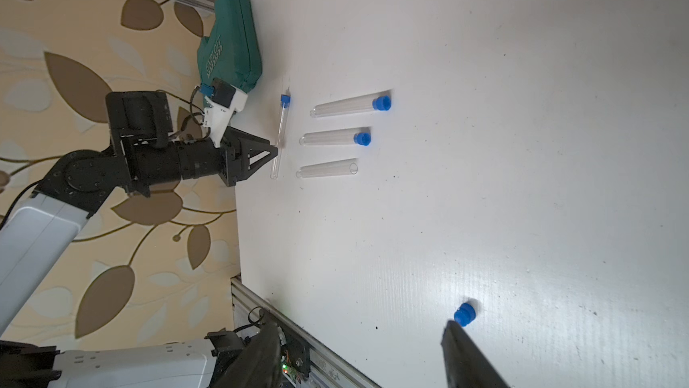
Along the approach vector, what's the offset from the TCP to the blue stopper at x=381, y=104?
Roughly 259 millimeters
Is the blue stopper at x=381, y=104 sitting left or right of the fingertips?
Right
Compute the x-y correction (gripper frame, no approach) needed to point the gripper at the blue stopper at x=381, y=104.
Right 29 millimeters; up 27 millimeters
